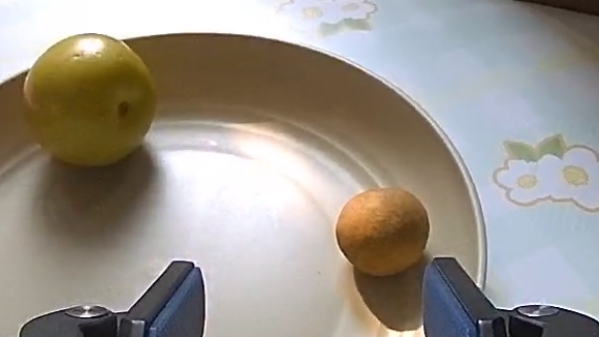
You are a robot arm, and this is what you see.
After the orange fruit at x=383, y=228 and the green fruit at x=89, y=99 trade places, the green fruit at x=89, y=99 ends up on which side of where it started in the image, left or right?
right
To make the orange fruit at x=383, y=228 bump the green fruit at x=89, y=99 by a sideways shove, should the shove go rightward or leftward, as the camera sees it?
leftward
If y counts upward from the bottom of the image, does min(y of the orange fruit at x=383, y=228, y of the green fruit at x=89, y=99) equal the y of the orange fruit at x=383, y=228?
yes
